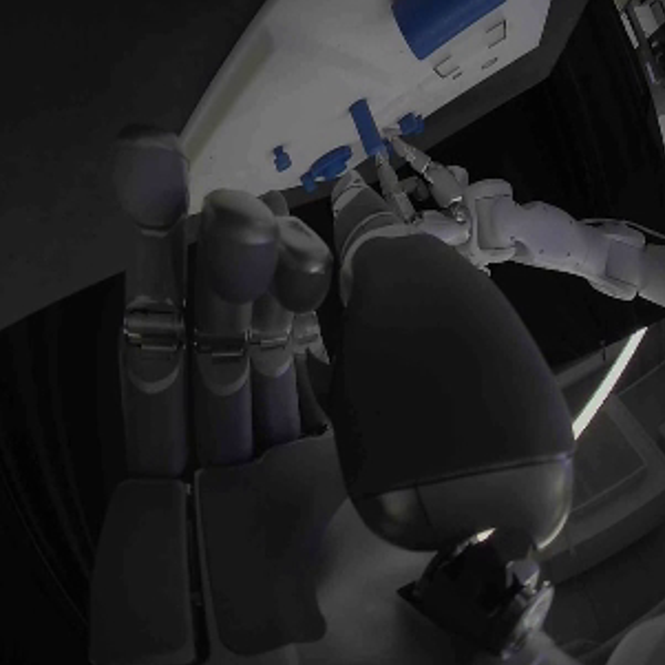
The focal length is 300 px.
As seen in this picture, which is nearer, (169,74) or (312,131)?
(169,74)

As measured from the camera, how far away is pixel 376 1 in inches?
4.17

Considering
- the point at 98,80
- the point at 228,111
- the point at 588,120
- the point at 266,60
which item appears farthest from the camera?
the point at 588,120

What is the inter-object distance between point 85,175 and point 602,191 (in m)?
1.75

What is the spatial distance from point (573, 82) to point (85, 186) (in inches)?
63.72

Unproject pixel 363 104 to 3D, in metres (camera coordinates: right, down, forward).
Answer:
(0.023, -0.140, 0.200)

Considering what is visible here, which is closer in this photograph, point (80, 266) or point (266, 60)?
point (266, 60)

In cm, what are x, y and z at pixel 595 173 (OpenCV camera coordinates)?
(126.3, -54.4, 98.6)

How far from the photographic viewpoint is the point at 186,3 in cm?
7.0

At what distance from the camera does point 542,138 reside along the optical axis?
103.0cm

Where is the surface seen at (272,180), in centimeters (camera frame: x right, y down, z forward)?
(-6.3, -12.4, 28.6)

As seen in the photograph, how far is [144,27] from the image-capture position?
0.07 m

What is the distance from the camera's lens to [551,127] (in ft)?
3.26

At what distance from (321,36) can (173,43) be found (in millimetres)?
72

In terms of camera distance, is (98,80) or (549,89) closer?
(98,80)

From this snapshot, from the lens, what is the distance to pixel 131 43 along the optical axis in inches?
2.82

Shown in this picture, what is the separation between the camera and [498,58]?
0.25m

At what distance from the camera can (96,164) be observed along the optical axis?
0.390 ft

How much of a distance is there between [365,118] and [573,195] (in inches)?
55.98

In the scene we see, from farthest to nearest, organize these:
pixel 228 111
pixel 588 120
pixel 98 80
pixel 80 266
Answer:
pixel 588 120
pixel 80 266
pixel 228 111
pixel 98 80

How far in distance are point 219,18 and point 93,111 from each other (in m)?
0.06

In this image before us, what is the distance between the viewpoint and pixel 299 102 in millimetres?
167

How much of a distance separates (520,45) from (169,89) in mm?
380
